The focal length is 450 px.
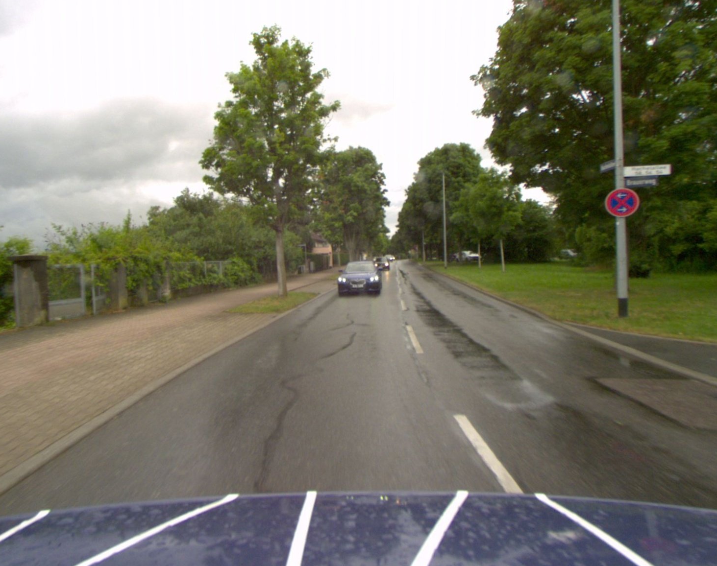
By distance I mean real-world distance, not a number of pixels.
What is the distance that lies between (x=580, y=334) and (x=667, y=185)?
4.51 m

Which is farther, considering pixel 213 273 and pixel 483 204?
pixel 483 204

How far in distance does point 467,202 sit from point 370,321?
86.3 feet

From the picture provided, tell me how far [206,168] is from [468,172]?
30.6m

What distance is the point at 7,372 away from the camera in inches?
241

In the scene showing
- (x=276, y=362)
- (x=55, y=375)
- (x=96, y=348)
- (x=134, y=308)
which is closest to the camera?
(x=55, y=375)

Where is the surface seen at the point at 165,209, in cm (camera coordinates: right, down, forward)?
(-1860, -701, 4071)

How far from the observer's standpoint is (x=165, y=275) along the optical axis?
16.1 metres

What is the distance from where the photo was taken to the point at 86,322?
11059 mm

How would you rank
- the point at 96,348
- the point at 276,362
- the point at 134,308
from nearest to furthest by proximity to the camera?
the point at 276,362, the point at 96,348, the point at 134,308

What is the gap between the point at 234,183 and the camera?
16018mm

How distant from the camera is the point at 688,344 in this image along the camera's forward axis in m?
8.14

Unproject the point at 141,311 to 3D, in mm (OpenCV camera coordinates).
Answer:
(-6992, 897, 13624)

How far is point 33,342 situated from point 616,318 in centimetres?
1249

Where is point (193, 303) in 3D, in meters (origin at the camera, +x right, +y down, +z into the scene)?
(-6.31, 0.79, 16.36)

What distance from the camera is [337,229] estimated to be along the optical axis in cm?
3457

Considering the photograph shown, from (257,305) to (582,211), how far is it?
1083 cm

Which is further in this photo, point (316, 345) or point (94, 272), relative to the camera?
point (94, 272)

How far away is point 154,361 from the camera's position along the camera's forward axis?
23.2 ft

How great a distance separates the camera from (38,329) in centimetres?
945

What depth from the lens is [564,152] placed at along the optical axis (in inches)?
478

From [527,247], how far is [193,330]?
48378 millimetres
